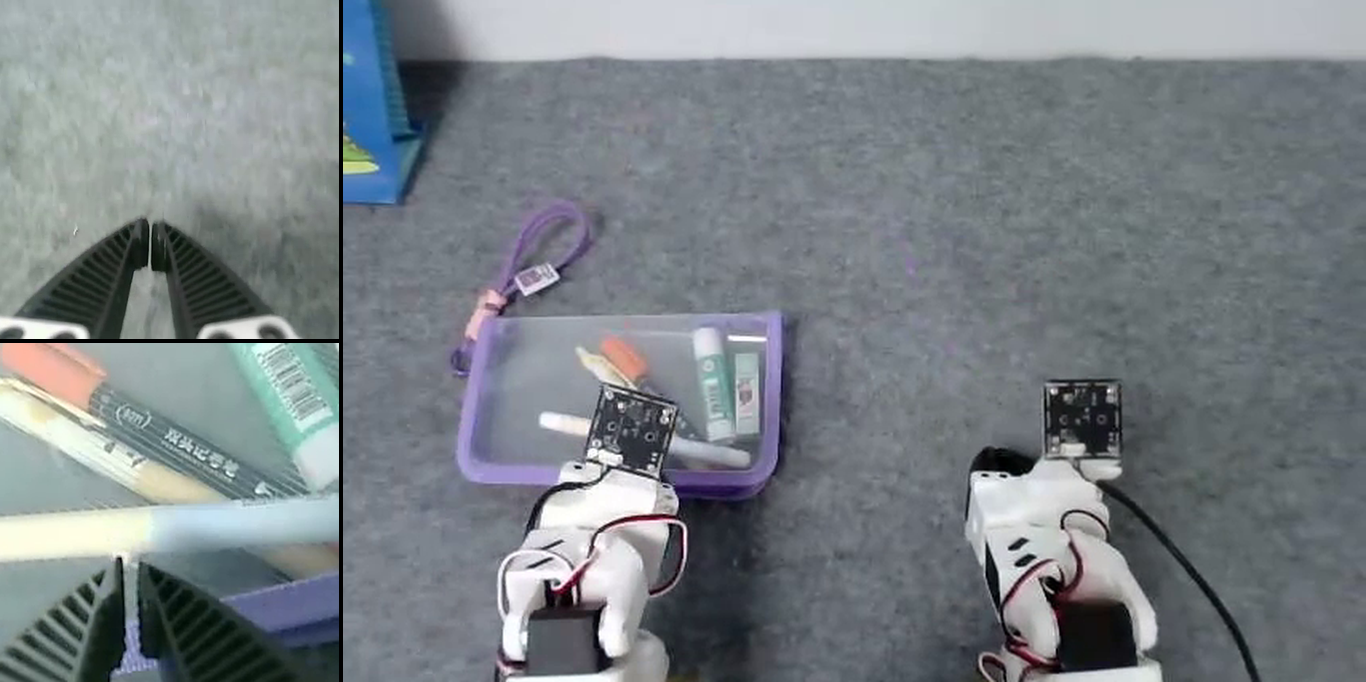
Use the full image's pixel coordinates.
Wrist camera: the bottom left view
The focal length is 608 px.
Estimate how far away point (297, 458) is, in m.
0.16
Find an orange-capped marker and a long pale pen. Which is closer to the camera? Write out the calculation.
Orange-capped marker: at (134, 428), depth ≈ 18.4 cm
Long pale pen: at (161, 527), depth ≈ 14.5 cm
Compare the depths: 14.5 < 18.4
Answer: long pale pen
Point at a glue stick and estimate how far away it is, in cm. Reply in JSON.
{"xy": [276, 355], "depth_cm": 16.7}
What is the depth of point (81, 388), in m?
0.19
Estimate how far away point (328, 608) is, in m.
0.14
